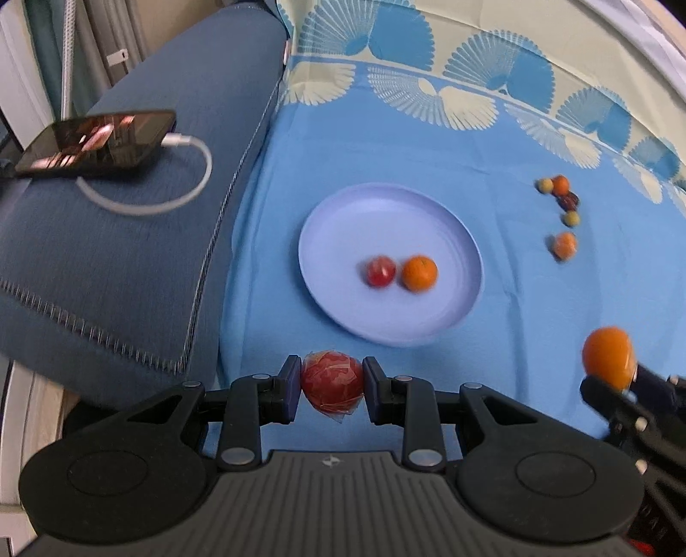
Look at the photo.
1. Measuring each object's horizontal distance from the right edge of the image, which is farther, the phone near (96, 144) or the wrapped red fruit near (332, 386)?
the phone
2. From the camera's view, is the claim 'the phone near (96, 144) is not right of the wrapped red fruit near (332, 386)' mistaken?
no
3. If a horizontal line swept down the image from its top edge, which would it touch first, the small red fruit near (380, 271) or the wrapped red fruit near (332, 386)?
the small red fruit
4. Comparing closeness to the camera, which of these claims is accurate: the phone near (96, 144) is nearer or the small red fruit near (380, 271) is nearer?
the phone is nearer
